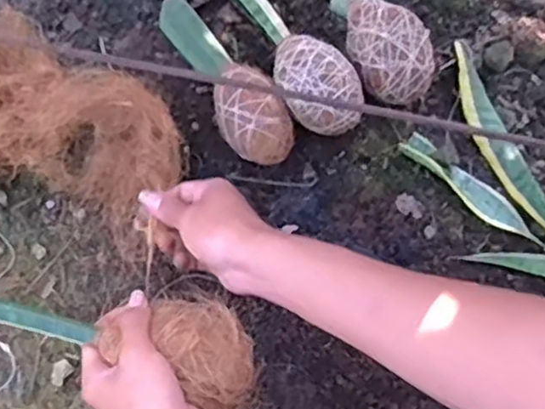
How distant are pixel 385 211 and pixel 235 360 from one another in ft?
0.977

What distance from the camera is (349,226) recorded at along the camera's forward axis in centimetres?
68.8

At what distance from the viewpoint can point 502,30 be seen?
30.86 inches

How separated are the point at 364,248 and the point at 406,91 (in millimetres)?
166

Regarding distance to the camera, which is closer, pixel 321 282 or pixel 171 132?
pixel 321 282

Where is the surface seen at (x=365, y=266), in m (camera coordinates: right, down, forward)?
(0.058, 0.040, 0.423)

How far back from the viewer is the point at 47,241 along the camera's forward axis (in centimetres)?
68.6

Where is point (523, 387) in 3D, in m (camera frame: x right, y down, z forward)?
(0.132, 0.096, 0.350)

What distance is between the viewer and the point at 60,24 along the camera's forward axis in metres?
0.802

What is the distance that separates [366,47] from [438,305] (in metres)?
0.382

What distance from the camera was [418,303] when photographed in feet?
1.299

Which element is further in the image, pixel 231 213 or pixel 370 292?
pixel 231 213

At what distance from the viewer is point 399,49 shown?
692 millimetres

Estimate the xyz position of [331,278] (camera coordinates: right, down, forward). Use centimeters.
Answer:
(3.7, 4.7, 42.7)

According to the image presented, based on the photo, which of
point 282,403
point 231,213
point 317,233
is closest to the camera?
point 231,213

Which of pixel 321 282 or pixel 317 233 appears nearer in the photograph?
pixel 321 282

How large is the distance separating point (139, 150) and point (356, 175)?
0.727 feet

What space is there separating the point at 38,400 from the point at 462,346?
427 mm

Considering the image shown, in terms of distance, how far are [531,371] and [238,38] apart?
0.547 meters

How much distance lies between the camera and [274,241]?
1.482 ft

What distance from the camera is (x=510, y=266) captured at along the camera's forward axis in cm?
68.0

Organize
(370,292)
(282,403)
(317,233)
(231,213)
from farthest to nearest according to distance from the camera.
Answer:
(317,233)
(282,403)
(231,213)
(370,292)

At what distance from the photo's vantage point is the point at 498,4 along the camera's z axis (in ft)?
2.608
